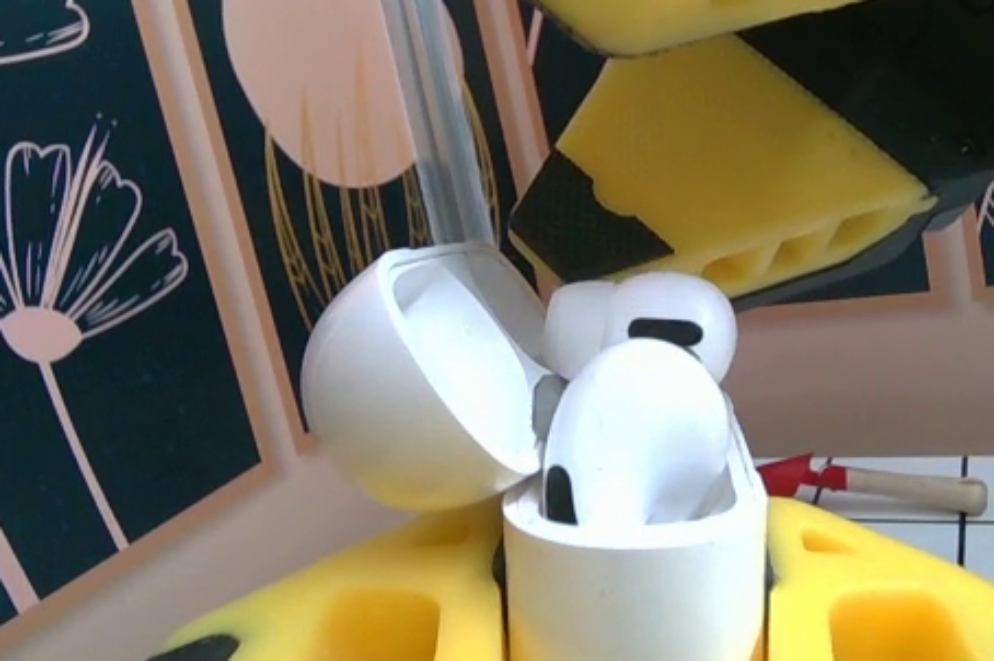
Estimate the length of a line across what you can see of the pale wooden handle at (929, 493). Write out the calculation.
Actual size ≈ 8.9 cm
Endpoints: (847, 486), (986, 498)
Size in pixels = √((986 − 847)² + (498 − 486)²) = 140 px
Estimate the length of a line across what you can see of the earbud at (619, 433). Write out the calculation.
Actual size ≈ 1.6 cm
Endpoints: (548, 433), (727, 433)
Size in pixels = 727 − 548 = 179 px
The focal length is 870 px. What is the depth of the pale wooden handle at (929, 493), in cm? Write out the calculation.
Distance = focal length × actual size / size in pixels = 870 × 8.9 / 140 = 55.3 cm
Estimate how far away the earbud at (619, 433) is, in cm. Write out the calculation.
Distance = focal length × actual size / size in pixels = 870 × 1.6 / 179 = 7.8 cm
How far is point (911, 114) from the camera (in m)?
0.141
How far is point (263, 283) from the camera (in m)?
0.619
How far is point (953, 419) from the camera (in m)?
0.697
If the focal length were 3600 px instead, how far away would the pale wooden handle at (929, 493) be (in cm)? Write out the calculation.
Distance = focal length × actual size / size in pixels = 3600 × 8.9 / 140 = 228.9 cm
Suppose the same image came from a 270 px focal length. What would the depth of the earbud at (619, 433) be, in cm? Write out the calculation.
Distance = focal length × actual size / size in pixels = 270 × 1.6 / 179 = 2.4 cm
